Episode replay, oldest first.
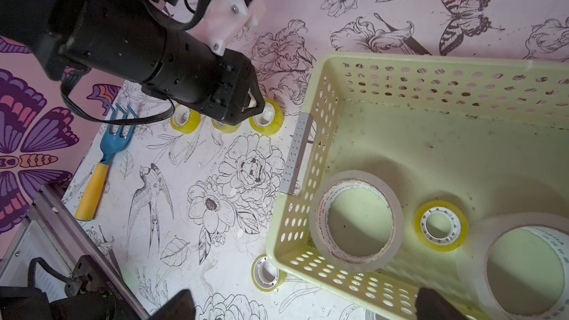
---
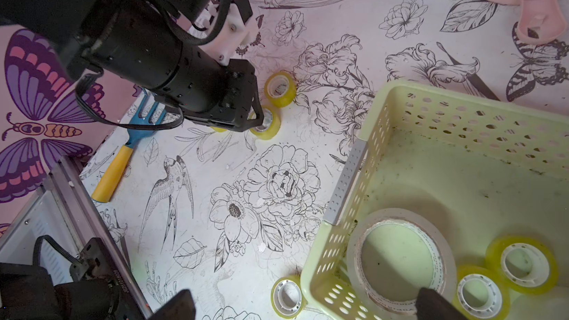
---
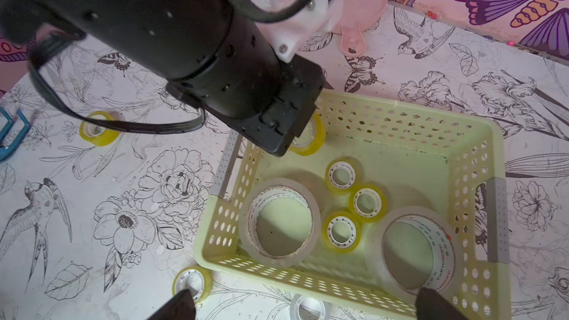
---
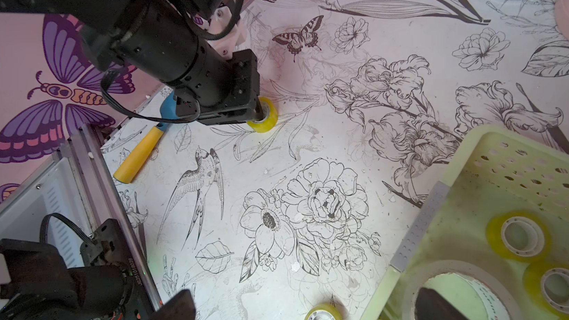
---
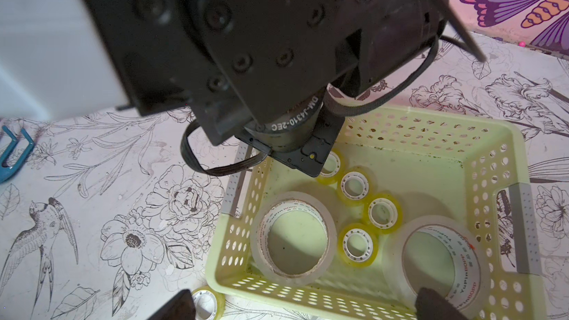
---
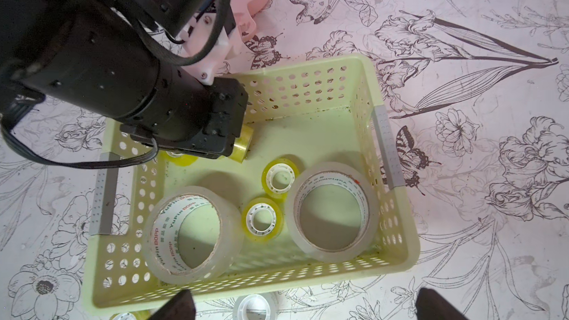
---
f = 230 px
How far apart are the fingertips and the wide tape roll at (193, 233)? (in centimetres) About 24.3 centimeters straight-line.
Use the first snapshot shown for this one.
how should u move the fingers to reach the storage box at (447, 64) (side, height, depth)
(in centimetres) Should be 12.3 centimeters to the right, 7.6 centimeters up and 16.3 centimeters forward.
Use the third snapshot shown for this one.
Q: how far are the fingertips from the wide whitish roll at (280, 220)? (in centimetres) roughly 22.5 centimeters
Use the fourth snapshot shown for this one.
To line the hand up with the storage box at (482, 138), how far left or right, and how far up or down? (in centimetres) Correction is 15.6 centimeters to the right and 2.0 centimeters up.
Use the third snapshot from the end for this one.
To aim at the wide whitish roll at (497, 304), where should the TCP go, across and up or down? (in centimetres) I'd say 17.2 centimeters to the right and 10.6 centimeters down.
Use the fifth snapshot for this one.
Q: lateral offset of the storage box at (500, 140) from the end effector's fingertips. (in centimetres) 21.9 centimeters to the right, roughly.
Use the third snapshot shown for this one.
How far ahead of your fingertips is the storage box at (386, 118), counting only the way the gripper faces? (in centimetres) 23.6 centimeters or so.
